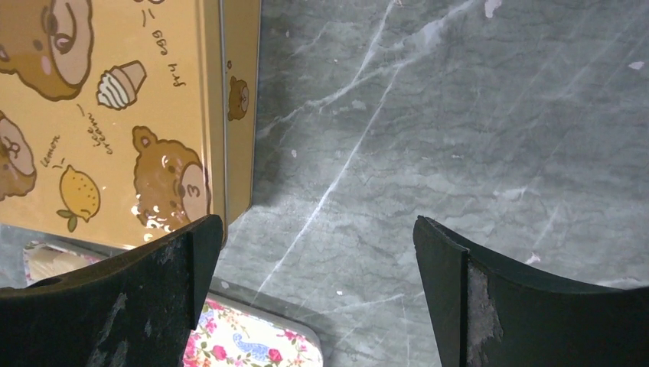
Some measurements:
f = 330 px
> Answer this for the image: pixel <158, 49> closer to the camera than pixel <287, 97>? Yes or no?
Yes
> Find out if pixel <514, 87> is farther than 3 inches from the camera
Yes or no?
Yes
> distance from pixel <158, 49> to pixel <18, 239>?
About 12.3 inches
> what depth is pixel <18, 239> at
About 13.0 inches
> Which is farther out, pixel <121, 55> or pixel <329, 30>?
Pixel <329, 30>
